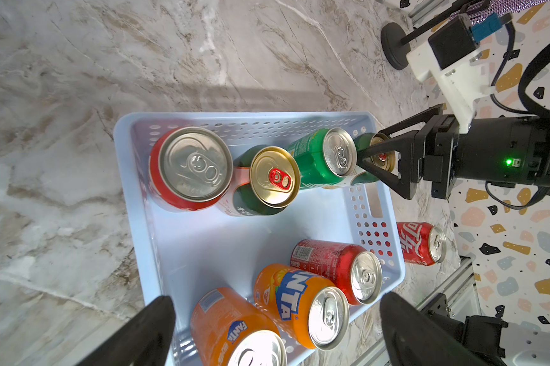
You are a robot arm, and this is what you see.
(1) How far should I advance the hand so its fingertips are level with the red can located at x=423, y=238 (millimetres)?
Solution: 196 millimetres
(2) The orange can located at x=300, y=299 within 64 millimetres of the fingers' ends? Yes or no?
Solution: no
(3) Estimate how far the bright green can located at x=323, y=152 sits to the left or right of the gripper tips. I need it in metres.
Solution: right: 0.051 metres
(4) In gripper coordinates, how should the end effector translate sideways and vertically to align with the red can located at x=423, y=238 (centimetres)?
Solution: right: 22.7 centimetres, then down: 13.2 centimetres
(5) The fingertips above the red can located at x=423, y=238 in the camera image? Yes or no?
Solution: no
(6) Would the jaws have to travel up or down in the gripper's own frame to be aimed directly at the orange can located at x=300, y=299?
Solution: down
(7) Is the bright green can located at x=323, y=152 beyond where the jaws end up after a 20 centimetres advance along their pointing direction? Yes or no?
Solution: no
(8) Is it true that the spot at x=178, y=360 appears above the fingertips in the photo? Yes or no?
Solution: no
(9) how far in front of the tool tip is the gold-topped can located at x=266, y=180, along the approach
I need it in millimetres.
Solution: 110 millimetres
